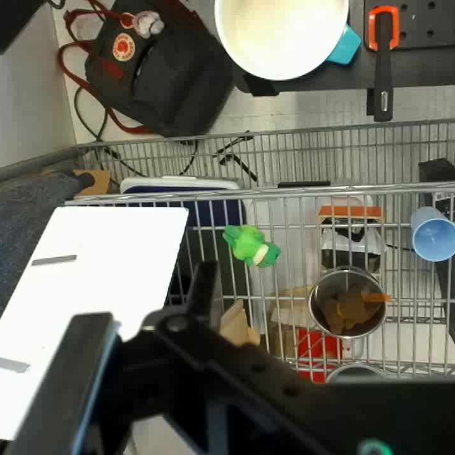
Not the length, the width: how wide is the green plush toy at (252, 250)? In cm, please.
approx. 4.6 cm

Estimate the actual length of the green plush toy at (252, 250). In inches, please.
approx. 3.1 in

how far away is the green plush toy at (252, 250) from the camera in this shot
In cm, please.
approx. 60.1 cm

